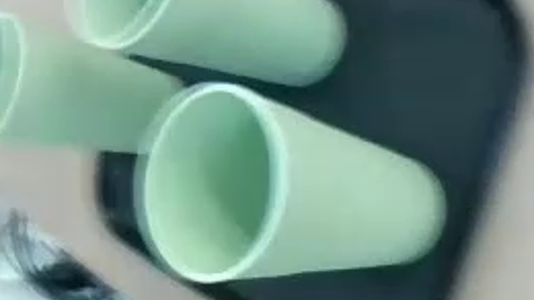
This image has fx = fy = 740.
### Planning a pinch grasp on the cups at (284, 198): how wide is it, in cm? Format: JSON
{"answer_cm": 7.8}

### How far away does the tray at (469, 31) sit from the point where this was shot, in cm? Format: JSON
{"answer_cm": 43.5}

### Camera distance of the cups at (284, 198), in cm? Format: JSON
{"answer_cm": 29.9}

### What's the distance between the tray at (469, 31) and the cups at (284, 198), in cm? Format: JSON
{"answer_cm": 19.6}

